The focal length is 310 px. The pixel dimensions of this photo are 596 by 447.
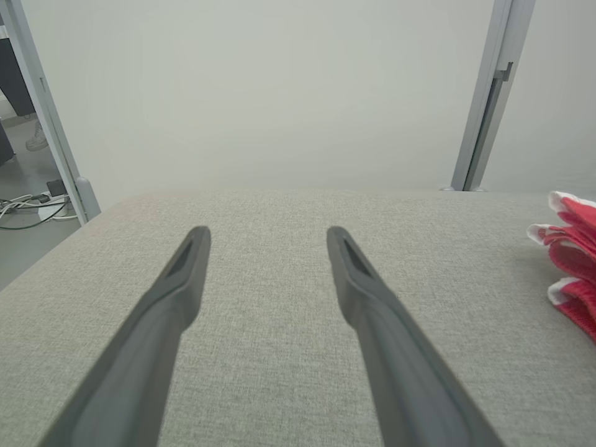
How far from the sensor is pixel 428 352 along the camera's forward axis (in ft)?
0.212

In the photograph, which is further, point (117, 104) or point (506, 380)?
point (117, 104)

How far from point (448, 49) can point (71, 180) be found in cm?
101.7

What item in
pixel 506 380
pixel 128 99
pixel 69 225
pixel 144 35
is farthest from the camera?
pixel 69 225

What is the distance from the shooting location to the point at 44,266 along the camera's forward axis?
12.41 inches

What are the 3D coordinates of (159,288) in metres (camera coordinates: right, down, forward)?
(-0.035, 0.017, 0.077)

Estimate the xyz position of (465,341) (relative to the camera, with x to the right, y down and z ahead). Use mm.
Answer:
(115, 81, 215)

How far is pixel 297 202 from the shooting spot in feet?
1.339

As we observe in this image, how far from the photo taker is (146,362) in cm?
6.2

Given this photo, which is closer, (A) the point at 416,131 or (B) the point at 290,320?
(B) the point at 290,320

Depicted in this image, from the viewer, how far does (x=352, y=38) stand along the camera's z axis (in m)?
0.581

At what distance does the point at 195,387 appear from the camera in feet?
0.631

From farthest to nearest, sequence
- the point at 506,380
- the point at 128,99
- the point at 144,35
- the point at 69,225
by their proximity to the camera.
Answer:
the point at 69,225
the point at 128,99
the point at 144,35
the point at 506,380

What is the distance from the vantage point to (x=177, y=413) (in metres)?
0.179

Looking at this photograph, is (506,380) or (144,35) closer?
(506,380)

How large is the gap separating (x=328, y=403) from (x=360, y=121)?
594 mm

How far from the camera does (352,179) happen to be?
0.737 meters

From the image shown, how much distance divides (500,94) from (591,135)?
213 mm

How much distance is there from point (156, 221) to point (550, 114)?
0.759 meters

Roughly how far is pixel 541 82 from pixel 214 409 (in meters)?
0.764

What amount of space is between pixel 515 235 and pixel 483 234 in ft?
0.101

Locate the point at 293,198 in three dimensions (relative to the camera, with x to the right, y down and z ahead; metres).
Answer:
(-0.006, -0.034, 0.420)

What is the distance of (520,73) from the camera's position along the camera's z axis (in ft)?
1.922
